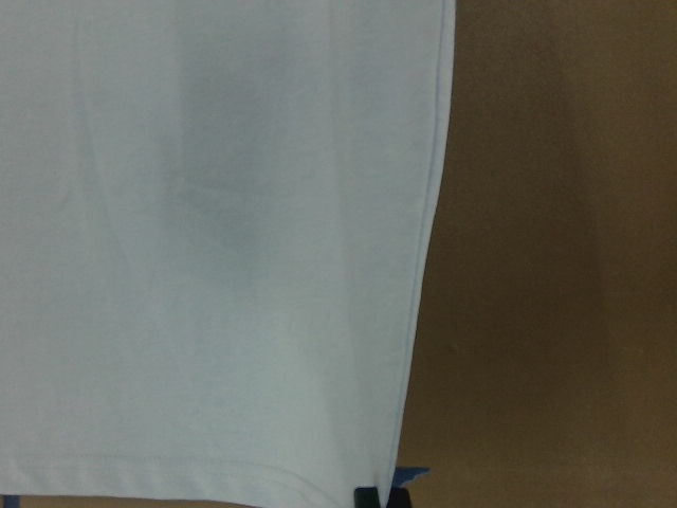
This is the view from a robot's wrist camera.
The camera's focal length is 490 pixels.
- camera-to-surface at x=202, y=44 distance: 22.8 centimeters
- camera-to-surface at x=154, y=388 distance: 23.7 centimeters
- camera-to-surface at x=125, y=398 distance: 23.9 centimeters
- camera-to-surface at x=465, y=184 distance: 21.3 centimeters
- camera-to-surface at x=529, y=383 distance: 20.9 centimeters
